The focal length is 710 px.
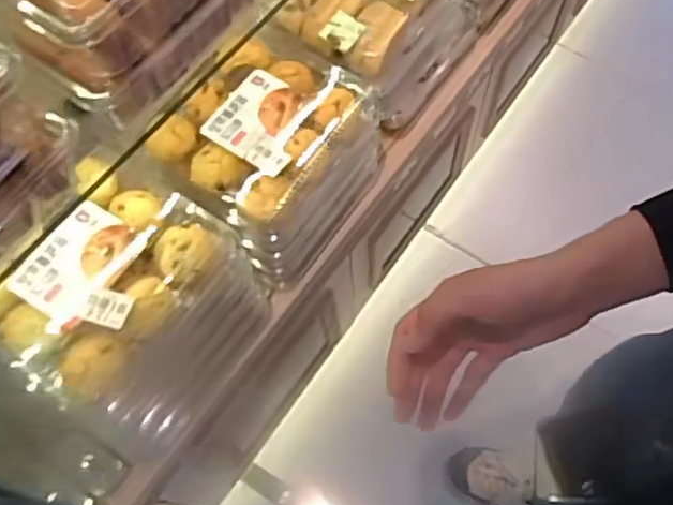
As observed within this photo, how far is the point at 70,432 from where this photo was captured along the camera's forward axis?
825mm

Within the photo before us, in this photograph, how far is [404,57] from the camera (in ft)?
2.801

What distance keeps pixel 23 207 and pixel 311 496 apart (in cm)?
98.0

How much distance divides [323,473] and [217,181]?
753 millimetres

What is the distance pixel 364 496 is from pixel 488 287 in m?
1.020

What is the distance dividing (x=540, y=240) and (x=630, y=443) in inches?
50.26

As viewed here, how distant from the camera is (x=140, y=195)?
0.705 m

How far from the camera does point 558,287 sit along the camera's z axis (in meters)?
0.394

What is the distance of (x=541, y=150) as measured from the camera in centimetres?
176.6

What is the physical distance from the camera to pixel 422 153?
104.2 cm

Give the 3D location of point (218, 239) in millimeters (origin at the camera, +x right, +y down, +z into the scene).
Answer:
(-112, -15, 711)

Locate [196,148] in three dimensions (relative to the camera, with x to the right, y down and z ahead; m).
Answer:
(-0.149, -0.116, 0.788)

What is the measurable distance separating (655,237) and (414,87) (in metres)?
0.573

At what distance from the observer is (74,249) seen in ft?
2.189

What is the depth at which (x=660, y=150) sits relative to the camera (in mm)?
1842

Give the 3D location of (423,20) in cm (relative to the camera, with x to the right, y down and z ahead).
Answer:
(11.5, -29.8, 88.2)

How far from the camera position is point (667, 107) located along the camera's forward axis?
6.064ft

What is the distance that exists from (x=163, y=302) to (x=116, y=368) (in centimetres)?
7.0
